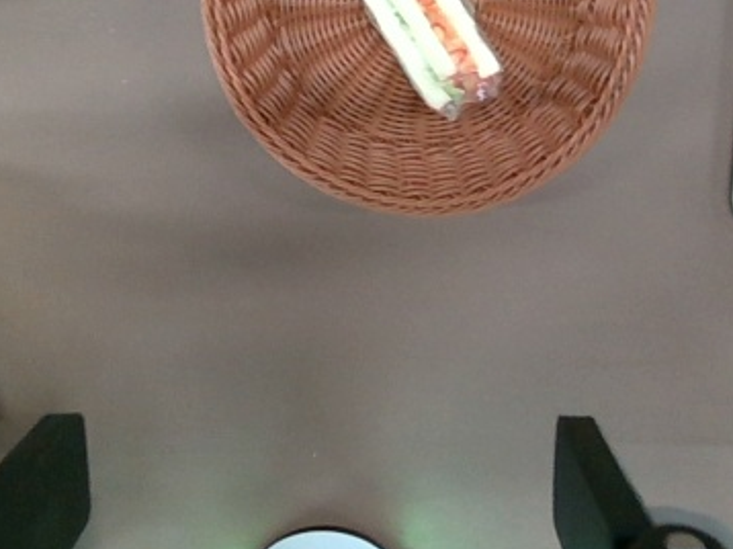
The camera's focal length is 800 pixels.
The sandwich located at x=422, y=9, left of the hand or right of it?
=> right
Depth reading at the sandwich located at x=422, y=9, in mm? Number only.
=> 475
What left-right shift would put the TCP in line with the basket located at x=281, y=60, in mm?
=> left: 60
